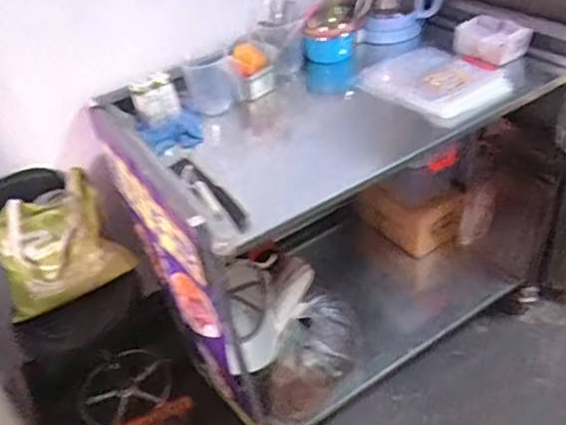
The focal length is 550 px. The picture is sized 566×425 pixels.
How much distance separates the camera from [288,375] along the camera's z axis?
138.1cm

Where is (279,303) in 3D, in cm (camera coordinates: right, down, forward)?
(-0.9, 23.3, 141.6)

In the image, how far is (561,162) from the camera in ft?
5.565

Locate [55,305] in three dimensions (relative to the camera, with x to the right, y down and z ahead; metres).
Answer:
(-0.550, 0.225, 1.330)

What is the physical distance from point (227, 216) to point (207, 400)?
35.93 inches

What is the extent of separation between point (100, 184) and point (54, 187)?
4.32 inches

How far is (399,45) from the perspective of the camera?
1512 millimetres

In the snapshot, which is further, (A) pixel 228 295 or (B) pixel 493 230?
(B) pixel 493 230

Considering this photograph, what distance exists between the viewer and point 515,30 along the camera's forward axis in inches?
52.75

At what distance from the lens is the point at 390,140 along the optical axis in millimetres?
1404

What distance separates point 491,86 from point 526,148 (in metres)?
0.458

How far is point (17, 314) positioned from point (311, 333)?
71.9 centimetres

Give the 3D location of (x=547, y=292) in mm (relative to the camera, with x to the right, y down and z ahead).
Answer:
(859, 261, 1809)

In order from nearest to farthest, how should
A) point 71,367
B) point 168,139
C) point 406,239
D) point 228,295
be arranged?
point 168,139 < point 228,295 < point 71,367 < point 406,239

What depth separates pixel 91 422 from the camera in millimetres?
1601

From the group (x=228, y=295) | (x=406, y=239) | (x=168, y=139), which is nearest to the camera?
(x=168, y=139)

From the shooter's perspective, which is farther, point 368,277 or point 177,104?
point 368,277

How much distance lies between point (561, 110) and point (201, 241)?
1.079 metres

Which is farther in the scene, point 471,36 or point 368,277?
point 368,277

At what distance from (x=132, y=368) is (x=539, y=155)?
138.8cm

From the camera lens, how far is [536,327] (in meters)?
1.793

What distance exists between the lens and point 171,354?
1728 mm

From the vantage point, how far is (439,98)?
50.15 inches
